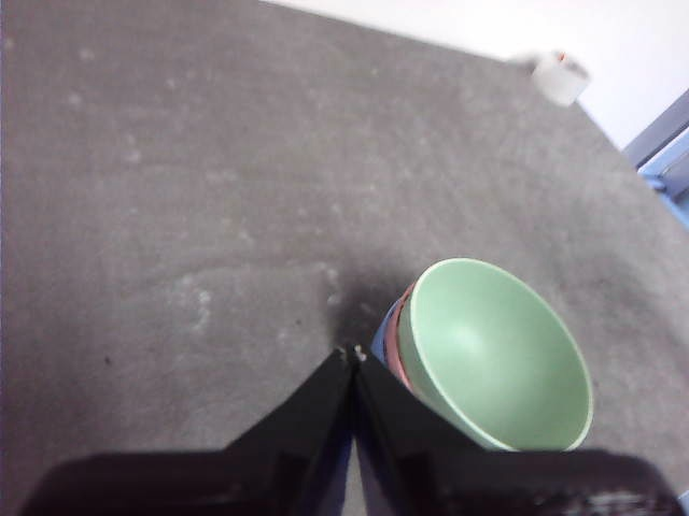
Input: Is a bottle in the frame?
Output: No
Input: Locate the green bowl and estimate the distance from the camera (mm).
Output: (494, 361), 419 millimeters
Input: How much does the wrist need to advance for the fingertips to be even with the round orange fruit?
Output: Not in frame
